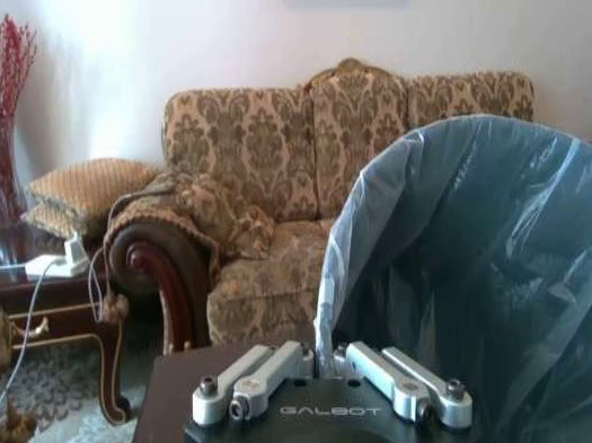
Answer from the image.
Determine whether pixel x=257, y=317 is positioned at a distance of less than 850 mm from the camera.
No.
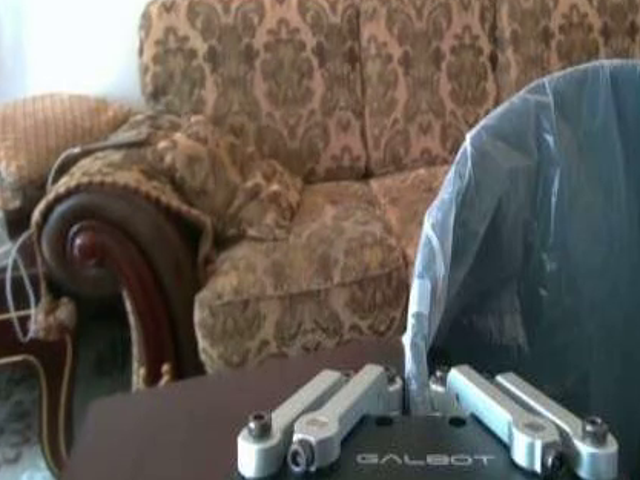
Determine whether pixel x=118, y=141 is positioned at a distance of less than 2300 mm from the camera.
Yes.
